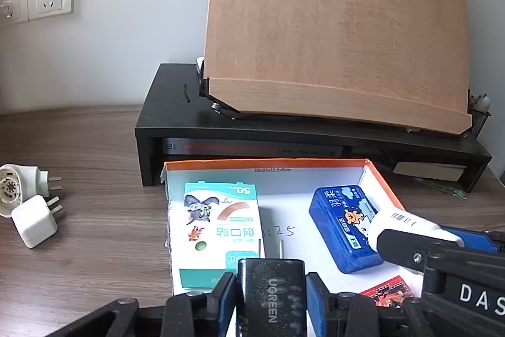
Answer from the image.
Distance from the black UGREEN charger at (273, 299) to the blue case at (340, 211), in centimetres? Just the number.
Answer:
17.9
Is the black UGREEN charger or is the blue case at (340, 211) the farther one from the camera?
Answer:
blue case
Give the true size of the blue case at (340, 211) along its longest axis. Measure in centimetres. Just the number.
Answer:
9.3
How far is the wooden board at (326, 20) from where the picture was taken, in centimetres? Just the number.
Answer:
31.5
